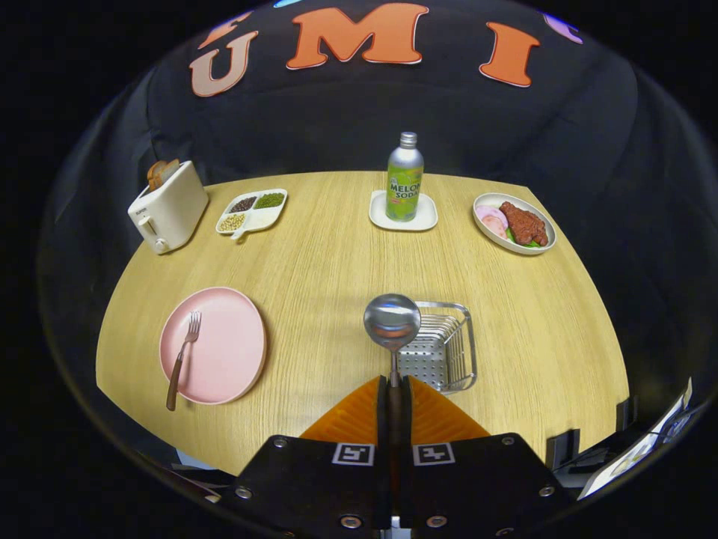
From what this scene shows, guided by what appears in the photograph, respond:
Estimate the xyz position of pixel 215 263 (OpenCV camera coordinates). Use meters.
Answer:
(-0.283, -0.017, 0.420)

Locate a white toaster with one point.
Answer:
(167,207)

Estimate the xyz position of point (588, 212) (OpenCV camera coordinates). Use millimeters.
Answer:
(804, -253, 562)

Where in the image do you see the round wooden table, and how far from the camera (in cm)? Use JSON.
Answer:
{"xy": [329, 247], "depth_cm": 42.6}

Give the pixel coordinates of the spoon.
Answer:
[392, 321]

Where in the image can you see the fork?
(178, 363)

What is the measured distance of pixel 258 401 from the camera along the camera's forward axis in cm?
24.6

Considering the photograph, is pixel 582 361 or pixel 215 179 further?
pixel 215 179

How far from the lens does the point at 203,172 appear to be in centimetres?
76.9

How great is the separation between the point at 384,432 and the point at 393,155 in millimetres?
404

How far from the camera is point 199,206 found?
20.40 inches

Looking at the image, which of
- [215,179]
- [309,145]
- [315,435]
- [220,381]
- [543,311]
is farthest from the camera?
[215,179]

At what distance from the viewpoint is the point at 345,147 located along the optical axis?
0.632 m

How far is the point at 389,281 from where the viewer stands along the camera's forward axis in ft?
1.208

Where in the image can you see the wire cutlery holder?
(462, 350)

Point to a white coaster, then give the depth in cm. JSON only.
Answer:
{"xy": [377, 212], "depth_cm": 47.8}

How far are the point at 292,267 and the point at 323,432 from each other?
1.132 ft

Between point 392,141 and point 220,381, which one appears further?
point 392,141

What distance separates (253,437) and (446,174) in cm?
83.2

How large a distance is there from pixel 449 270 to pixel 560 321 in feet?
0.706

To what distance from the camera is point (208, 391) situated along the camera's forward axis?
24.5 centimetres

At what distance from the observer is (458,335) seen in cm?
25.8

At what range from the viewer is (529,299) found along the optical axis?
1.054ft
